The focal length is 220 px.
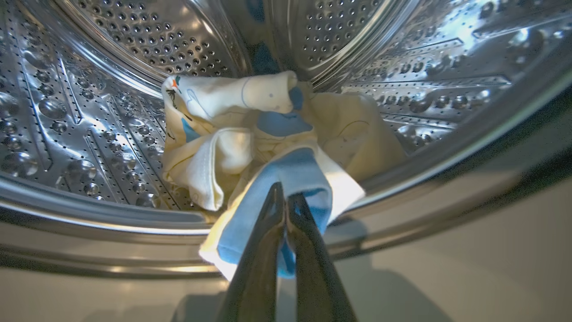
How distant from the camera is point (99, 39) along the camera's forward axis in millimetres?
301

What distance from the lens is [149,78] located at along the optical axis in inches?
14.04

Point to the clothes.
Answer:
[223,134]

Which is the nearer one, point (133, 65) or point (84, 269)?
point (84, 269)

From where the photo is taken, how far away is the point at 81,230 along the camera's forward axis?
139 millimetres

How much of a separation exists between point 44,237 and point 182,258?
8.3cm

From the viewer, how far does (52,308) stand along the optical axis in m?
0.11

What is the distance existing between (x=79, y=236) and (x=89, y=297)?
0.04 meters

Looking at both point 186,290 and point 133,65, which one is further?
point 133,65

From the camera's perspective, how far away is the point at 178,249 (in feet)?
0.52

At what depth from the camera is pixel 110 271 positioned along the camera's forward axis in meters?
0.14

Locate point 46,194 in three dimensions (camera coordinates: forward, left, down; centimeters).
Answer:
(13.7, 15.8, 2.5)

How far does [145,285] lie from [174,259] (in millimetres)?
22

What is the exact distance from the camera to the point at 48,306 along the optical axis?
107mm

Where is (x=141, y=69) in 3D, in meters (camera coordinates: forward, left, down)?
(0.347, 0.232, -0.141)

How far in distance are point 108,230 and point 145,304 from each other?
5.8cm

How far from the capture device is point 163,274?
14.6 cm
